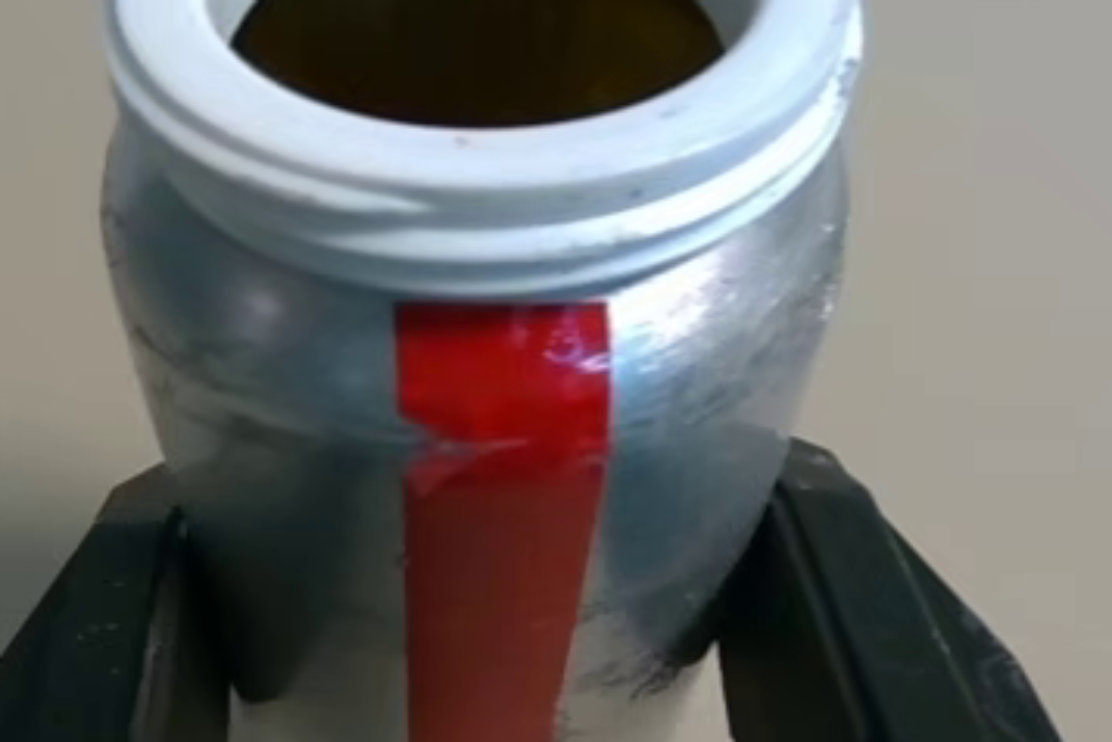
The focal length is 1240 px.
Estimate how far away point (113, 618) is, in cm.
9.1
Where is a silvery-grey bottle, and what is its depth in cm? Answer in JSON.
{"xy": [484, 63], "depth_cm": 9.7}
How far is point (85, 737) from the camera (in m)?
0.081
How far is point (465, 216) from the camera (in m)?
0.065
